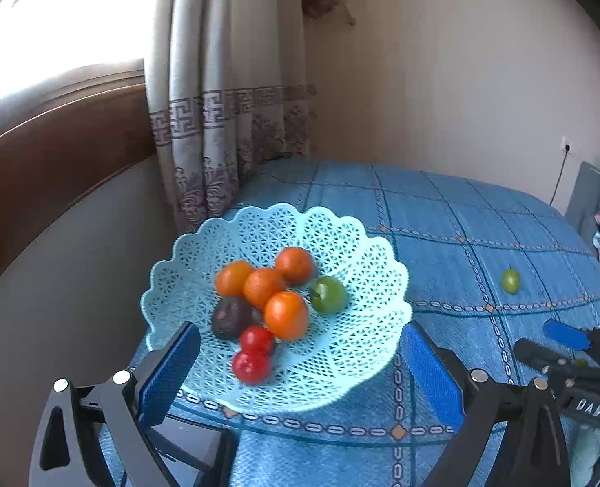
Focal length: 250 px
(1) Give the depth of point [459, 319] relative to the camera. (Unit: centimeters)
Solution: Looks like 21.5cm.
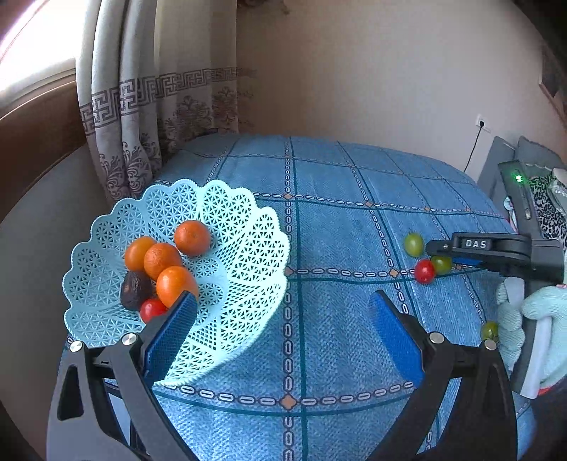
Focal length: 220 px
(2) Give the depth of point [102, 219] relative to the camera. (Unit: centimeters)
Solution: Looks like 18.2cm.
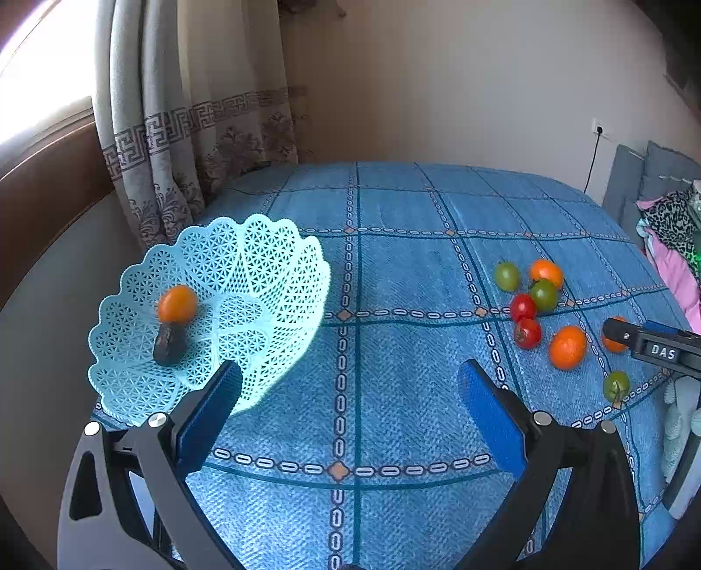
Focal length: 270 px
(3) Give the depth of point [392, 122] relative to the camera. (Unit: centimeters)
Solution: Looks like 96.7cm.
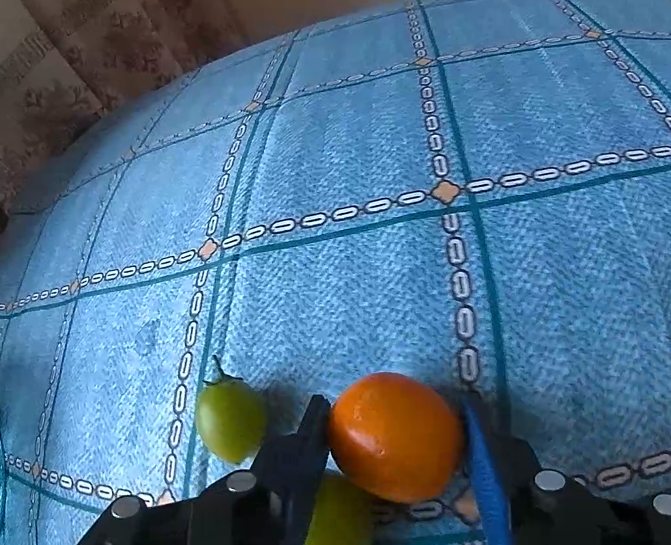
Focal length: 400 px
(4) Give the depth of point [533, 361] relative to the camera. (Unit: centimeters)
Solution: Looks like 12.2cm.
